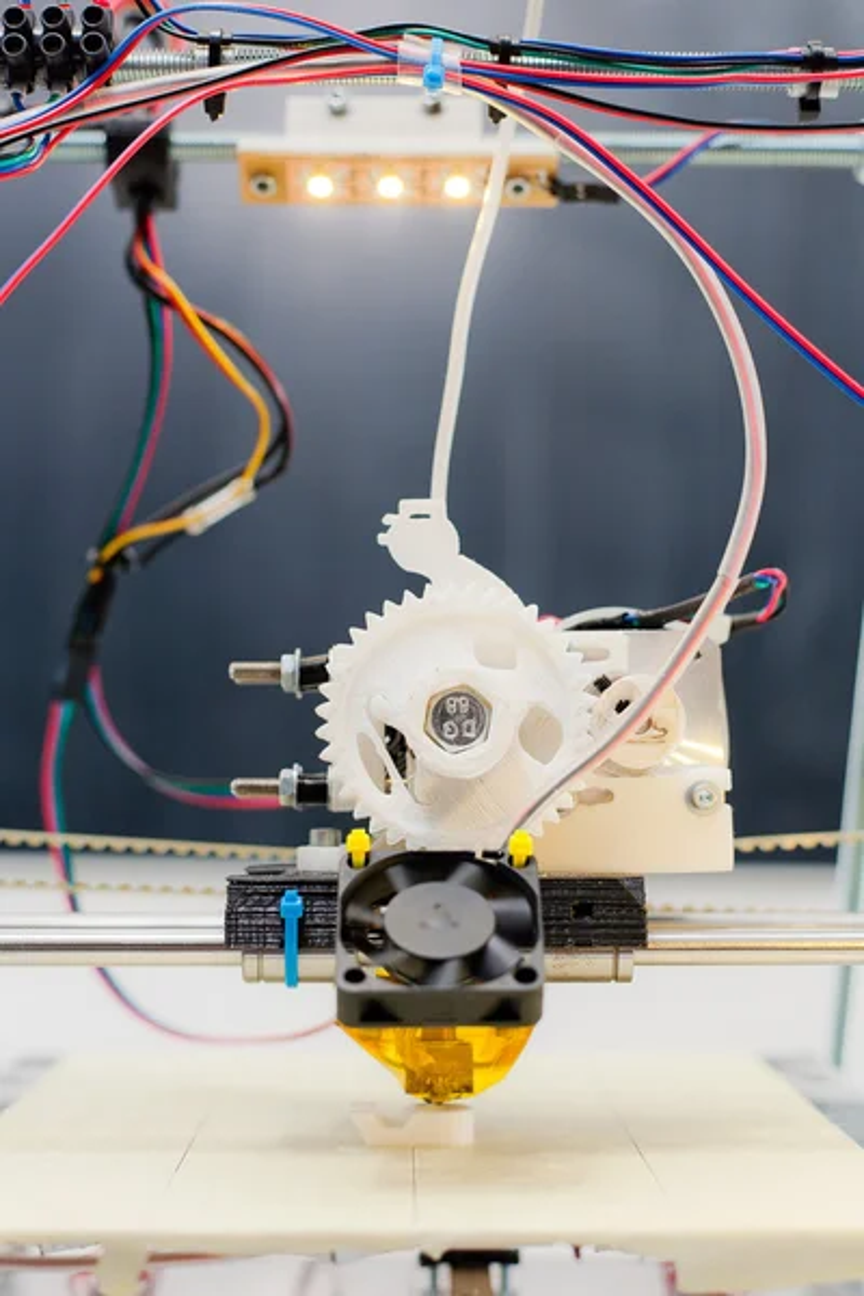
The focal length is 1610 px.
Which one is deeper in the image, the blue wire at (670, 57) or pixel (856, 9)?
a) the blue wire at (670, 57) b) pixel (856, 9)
b
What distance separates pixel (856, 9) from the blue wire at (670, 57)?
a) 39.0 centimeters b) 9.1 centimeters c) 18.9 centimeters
c
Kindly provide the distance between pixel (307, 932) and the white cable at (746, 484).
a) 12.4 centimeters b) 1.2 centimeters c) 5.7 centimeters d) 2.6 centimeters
a
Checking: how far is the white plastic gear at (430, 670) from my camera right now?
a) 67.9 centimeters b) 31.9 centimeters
b
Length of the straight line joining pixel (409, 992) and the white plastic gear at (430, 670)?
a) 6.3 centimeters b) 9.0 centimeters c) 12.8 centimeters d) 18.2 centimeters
a
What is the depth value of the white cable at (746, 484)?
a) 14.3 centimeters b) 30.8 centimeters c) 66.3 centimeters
b
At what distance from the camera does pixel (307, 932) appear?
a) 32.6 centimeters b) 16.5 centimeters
a
